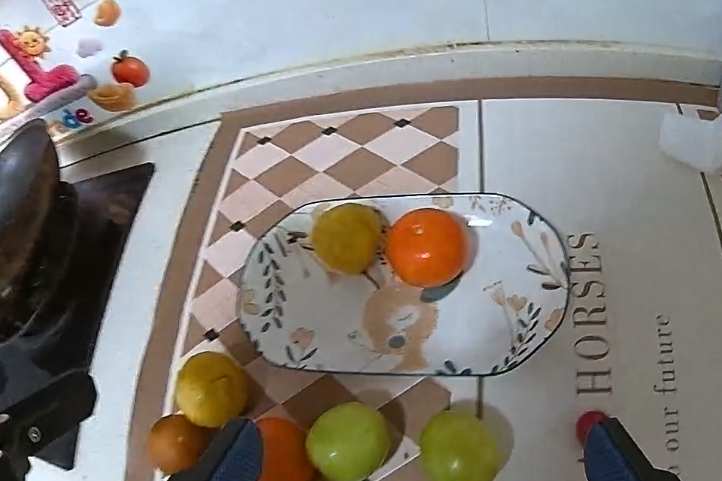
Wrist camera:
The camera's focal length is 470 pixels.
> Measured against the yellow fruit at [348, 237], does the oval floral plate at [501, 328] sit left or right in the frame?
right
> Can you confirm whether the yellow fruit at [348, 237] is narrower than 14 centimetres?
Yep
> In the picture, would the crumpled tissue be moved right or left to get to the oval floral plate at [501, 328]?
left
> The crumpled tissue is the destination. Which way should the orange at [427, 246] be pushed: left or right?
right
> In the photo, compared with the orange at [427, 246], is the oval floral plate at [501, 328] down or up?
down
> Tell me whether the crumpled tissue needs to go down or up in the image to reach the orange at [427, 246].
down
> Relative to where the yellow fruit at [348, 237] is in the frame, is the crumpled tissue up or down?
up
